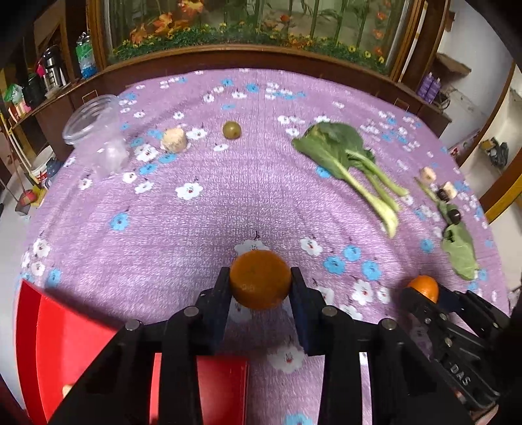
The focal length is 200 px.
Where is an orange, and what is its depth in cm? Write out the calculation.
Position in the image: (260, 276)
Opposite edges: (229, 279), (290, 279)
Size in pixels = 290 - 229 = 61 px
True size ≈ 3.4 cm
Distance from the camera = focal length × true size / size in pixels = 200 × 3.4 / 61 = 11.1 cm
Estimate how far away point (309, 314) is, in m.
0.077
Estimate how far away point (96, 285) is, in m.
0.127
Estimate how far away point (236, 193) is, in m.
0.194
